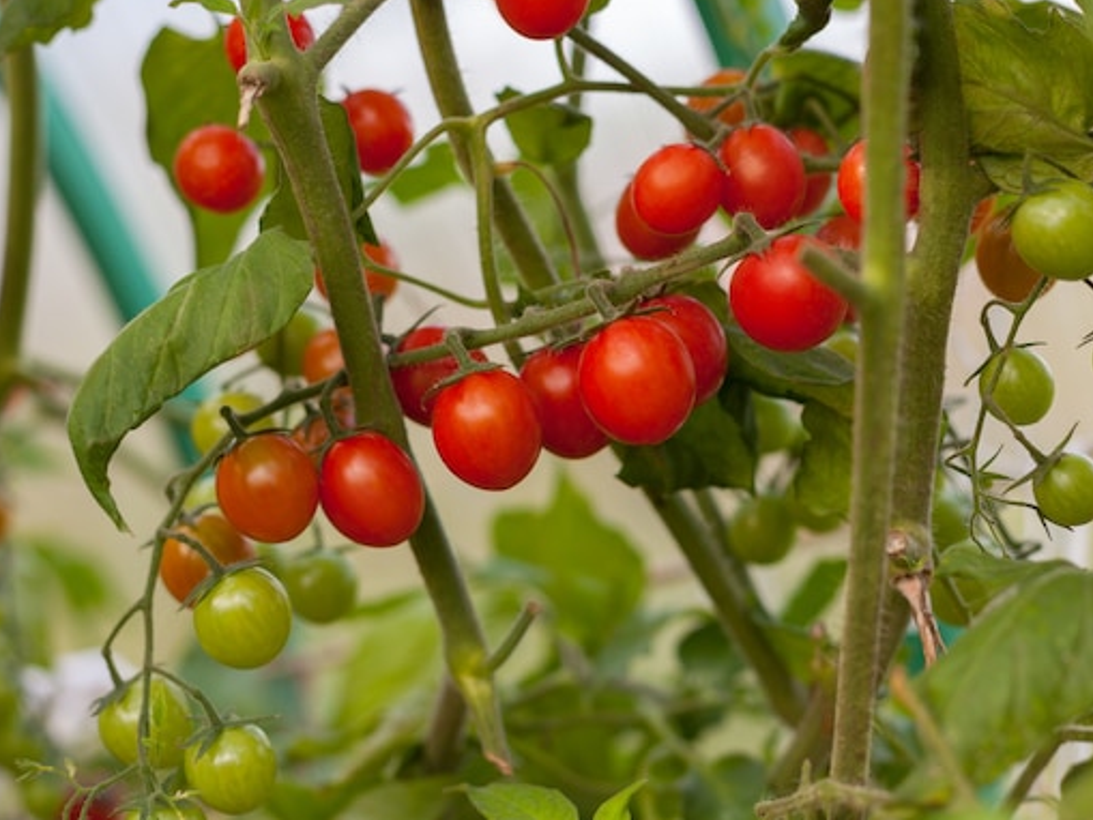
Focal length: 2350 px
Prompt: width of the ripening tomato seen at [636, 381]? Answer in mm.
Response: Approximately 27 millimeters.

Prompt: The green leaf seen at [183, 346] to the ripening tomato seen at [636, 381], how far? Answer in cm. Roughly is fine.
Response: Approximately 11 centimeters.

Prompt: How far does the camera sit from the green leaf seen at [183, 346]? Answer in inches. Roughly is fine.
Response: Approximately 22 inches.

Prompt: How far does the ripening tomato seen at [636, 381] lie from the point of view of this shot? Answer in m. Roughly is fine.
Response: Approximately 0.56 meters.

